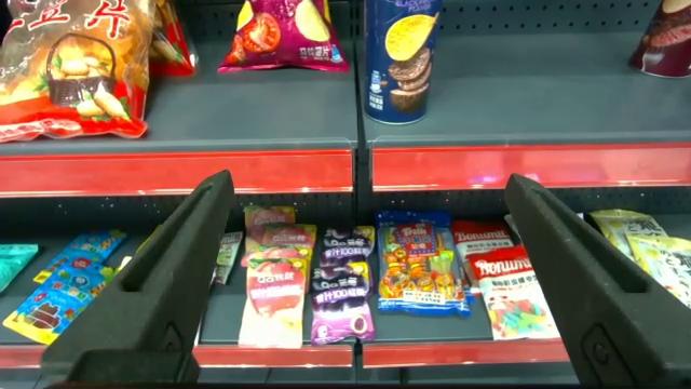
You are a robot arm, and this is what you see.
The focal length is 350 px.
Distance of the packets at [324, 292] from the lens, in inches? Approx. 26.2 in
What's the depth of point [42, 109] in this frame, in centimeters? Approx. 34.2 cm
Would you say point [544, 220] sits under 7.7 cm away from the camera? No
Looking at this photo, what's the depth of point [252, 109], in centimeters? Approx. 37.8 cm
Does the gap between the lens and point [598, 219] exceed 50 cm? Yes
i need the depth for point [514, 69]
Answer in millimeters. Approx. 441 mm
